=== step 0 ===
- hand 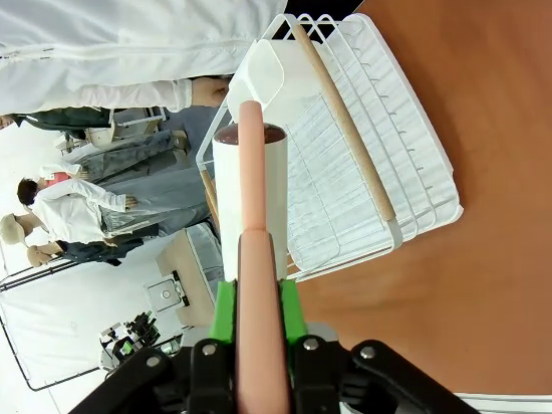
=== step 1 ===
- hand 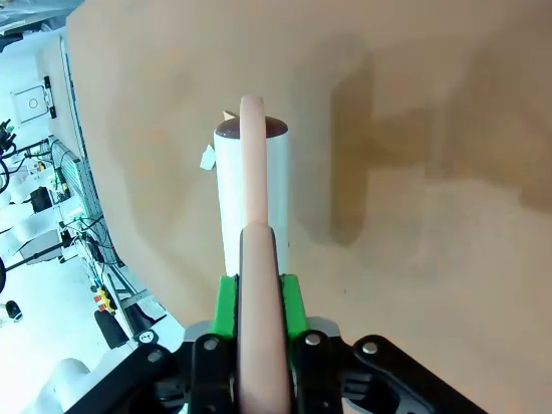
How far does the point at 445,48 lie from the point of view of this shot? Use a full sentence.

The z-distance from the camera to the point at 445,48 is 151mm.

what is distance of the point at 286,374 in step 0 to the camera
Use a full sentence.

From the lens, the point at 286,374 in step 0 is about 103mm away.

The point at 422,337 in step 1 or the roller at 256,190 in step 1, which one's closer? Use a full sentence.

Of the point at 422,337 in step 1 and the roller at 256,190 in step 1, the one nearer the lens is the roller at 256,190 in step 1.

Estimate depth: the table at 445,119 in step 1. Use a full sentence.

The camera sees the table at 445,119 in step 1 at a depth of 166mm.

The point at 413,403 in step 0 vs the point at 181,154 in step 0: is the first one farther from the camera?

no

